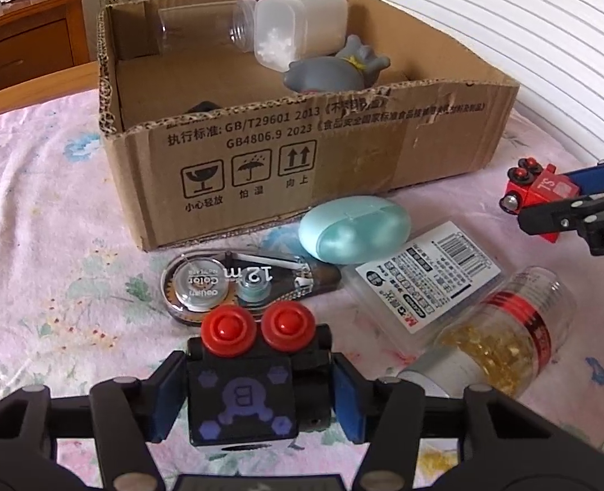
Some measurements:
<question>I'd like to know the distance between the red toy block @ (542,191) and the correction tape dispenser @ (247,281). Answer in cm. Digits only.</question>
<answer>18.5</answer>
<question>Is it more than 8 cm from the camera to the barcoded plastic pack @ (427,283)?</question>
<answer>yes</answer>
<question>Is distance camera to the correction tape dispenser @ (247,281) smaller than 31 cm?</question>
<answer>yes</answer>
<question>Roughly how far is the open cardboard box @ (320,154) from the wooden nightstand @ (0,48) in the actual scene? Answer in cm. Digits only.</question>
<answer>100.0</answer>
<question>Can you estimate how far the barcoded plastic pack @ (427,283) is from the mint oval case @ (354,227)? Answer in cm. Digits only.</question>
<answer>4.8</answer>
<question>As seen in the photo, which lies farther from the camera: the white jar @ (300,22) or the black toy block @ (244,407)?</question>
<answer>white jar</answer>
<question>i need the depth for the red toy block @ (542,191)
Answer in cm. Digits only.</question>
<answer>22.7</answer>
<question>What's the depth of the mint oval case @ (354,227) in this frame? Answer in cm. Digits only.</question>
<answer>20.3</answer>
